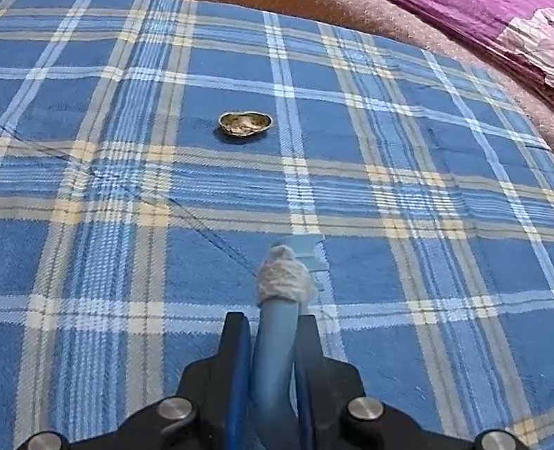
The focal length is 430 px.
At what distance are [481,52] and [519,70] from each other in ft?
0.255

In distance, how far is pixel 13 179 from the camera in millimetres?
168

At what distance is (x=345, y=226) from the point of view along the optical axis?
200 millimetres

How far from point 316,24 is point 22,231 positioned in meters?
0.290

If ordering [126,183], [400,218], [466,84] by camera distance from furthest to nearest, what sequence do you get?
1. [466,84]
2. [400,218]
3. [126,183]

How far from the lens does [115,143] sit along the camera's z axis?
0.644ft

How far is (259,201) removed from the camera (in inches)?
7.71

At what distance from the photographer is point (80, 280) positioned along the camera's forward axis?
14.9cm

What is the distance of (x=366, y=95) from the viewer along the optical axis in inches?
11.10

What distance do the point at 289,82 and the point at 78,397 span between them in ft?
0.724

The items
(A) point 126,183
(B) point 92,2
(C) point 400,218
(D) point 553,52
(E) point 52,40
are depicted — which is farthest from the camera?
(D) point 553,52

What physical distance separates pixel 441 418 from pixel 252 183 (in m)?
0.134

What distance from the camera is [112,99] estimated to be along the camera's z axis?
21.7 cm

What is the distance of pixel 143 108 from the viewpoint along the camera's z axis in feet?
0.709

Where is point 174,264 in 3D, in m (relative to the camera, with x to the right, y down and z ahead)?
(-0.040, 0.015, 0.164)

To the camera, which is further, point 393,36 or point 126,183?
point 393,36

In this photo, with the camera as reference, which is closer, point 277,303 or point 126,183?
point 277,303

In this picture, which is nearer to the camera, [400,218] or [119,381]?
[119,381]

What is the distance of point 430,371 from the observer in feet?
0.529

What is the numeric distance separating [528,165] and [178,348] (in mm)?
286

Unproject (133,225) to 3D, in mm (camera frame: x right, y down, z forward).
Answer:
(-59, 0, 171)

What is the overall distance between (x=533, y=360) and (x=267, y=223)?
0.480 feet

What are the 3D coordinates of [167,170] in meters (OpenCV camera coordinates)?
(-0.051, -0.025, 0.193)
